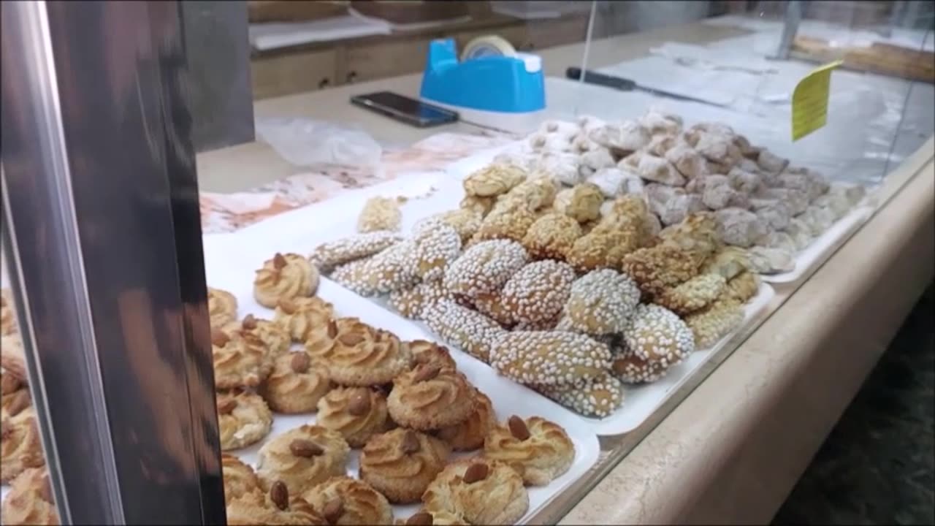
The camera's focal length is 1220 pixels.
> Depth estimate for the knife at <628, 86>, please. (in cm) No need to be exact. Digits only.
169
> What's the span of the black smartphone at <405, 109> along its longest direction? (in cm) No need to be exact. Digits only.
15
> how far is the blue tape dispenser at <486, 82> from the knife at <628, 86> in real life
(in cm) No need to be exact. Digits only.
20
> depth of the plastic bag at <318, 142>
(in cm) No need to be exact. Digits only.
148
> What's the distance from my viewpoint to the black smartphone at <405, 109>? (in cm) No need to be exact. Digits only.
167
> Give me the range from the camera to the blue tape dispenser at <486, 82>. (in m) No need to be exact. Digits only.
1.66
